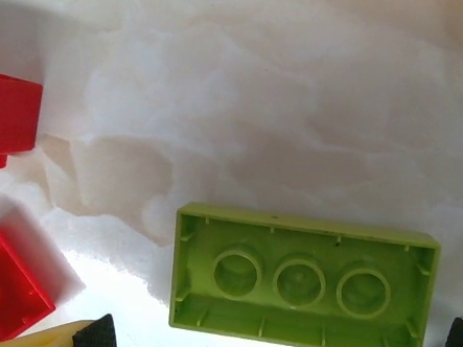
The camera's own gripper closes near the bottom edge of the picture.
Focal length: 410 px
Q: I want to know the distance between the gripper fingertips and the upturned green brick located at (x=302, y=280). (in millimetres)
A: 20mm
